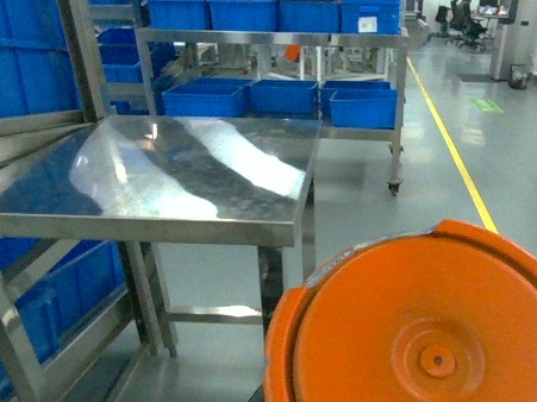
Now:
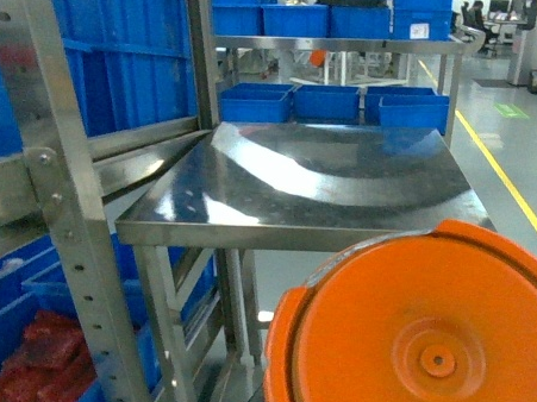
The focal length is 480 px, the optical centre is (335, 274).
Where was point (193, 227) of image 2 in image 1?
[0, 217]
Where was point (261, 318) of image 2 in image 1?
[171, 310]
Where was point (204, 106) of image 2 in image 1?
[86, 99]
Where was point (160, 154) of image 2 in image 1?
[10, 145]
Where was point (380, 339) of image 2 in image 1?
moved
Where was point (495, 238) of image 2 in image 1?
on the gripper
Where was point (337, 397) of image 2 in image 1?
moved
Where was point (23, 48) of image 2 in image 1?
out of view
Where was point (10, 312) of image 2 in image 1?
out of view
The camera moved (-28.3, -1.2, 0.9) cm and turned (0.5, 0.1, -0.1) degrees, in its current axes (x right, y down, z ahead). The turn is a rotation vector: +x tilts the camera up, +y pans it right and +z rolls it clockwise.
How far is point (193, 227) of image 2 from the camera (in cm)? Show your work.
In image 1: (0, 217)
Lens distortion: small
Corrected for the turn = (0, 217) rotated by (-0.5, -0.1, 0.1) degrees = (-1, 221)
Shift in x = -1 - 193 = -194 px
Pixels from centre = -1 - 335 = -336 px
Depth = (focal length × move right - pixels from centre × move ahead) / shift = (480 × (-28.3) - (-336) × 0.9) / (-194) = (-13584 - (-302.4)) / (-194) = -13281.6 / (-194) = 68.5 cm
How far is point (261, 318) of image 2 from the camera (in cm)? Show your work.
In image 1: (171, 310)
Lens distortion: small
Corrected for the turn = (171, 310) rotated by (-0.5, -0.1, 0.1) degrees = (170, 314)
Shift in x = 170 - 261 = -91 px
Pixels from centre = 170 - 335 = -165 px
Depth = (focal length × move right - pixels from centre × move ahead) / shift = (480 × (-28.3) - (-165) × 0.9) / (-91) = (-13584 - (-148.5)) / (-91) = -13435.5 / (-91) = 147.6 cm
